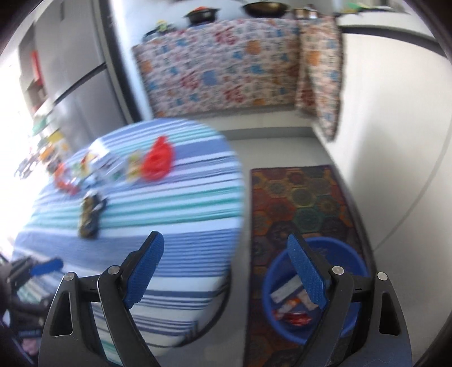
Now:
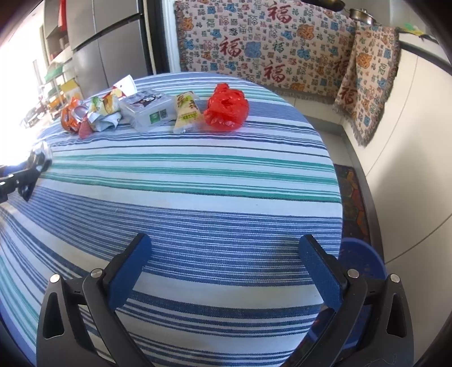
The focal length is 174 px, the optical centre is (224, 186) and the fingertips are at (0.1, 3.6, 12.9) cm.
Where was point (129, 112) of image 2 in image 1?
[100, 173]
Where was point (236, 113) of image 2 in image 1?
[161, 164]
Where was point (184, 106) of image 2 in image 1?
[131, 165]
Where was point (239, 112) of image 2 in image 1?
[163, 163]
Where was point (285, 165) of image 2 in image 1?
[196, 195]
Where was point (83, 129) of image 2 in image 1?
[72, 189]
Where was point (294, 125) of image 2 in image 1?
[213, 158]
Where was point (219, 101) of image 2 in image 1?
[149, 159]
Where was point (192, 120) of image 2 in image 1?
[138, 174]
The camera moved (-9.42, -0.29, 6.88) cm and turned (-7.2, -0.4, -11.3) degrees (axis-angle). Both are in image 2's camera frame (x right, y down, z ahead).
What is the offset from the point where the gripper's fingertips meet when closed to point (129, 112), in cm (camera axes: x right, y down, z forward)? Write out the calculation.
Match in image 1: (100, 173)
Lens distortion: too large to triangulate
Estimated depth: about 18.2 cm
Right of the camera: about -12.1 cm
Down from the camera: about -9.5 cm
From the fingertips = (right, down, depth) - fingertips = (-12.1, -9.5, 18.2) - (0.1, 3.6, 12.9) = (-12.2, -13.1, 5.3) cm
Between the fingers? no
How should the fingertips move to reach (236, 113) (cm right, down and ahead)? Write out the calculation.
Match in image 1: (161, 164)
Lens distortion: small
With the camera's turn undone = (161, 164) rotated by (7.2, 0.4, 11.3) degrees = (168, 129)
Parallax in x = 168 - 236 = -68 px
Pixels from centre = 168 - 224 = -56 px
Depth = (focal length * move right - pixels from centre * move ahead) / parallax = (174 * (-9.42) - (-56) * 6.88) / (-68) = (-1639.08 - (-385.28)) / (-68) = -1253.8 / (-68) = 18.4 cm
Right of the camera: about 1.4 cm
Down from the camera: about -8.4 cm
From the fingertips = (right, down, depth) - fingertips = (1.4, -8.4, 18.4) - (0.1, 3.6, 12.9) = (1.3, -12.0, 5.5) cm
Between the fingers? no
